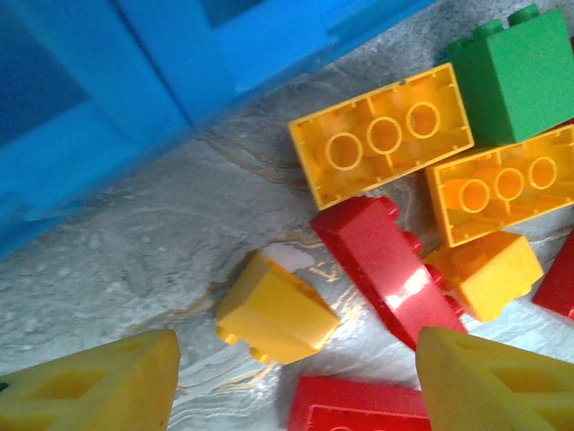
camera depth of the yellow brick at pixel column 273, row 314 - 11 cm.
